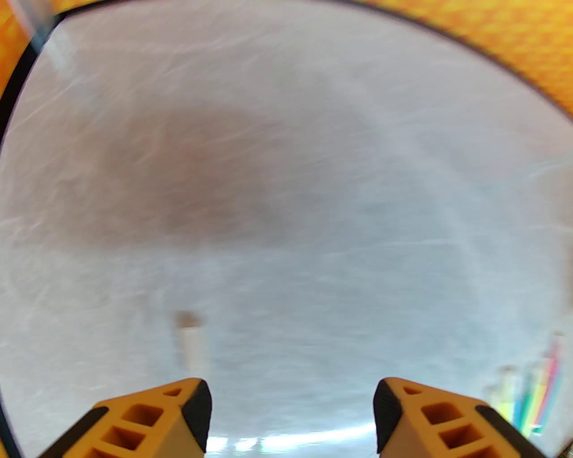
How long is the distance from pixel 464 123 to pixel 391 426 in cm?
30.1

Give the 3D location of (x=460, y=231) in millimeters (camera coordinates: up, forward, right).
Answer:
(9, 235, 156)

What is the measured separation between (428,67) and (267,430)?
14.84 inches

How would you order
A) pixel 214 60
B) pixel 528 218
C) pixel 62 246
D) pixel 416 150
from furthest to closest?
pixel 528 218 > pixel 416 150 > pixel 214 60 > pixel 62 246

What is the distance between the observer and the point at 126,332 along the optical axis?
0.179 meters

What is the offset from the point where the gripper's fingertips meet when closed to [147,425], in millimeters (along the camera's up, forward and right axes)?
(-9, -23, -36)

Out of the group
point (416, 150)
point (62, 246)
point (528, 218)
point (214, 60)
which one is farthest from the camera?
point (528, 218)

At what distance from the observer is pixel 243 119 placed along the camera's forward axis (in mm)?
213

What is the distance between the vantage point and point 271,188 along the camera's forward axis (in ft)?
0.688

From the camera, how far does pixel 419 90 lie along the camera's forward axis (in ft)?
0.816

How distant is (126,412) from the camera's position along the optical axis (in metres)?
0.060

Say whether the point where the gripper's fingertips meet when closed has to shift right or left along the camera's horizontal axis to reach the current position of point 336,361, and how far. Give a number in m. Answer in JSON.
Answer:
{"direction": "right", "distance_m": 0.042}

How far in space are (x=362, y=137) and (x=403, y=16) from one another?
0.752 ft

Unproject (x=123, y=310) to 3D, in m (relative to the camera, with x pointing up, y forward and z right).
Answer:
(-0.048, 0.181, -0.111)

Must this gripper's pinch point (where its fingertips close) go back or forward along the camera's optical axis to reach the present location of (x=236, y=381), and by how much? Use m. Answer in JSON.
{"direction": "forward", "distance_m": 0.097}

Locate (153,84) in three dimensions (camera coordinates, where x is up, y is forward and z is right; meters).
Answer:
(0.130, 0.204, -0.109)

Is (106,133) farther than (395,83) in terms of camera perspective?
No

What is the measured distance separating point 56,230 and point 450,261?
1.054 ft

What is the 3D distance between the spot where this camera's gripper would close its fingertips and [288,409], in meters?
0.126

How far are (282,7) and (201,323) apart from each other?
12.04 inches

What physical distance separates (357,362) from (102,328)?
187 millimetres

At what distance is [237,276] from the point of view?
0.650 ft

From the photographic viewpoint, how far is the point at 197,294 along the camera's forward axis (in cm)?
19.2

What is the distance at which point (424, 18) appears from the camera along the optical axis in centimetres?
27.7

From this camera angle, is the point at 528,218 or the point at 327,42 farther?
the point at 528,218

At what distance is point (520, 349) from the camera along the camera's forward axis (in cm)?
23.8
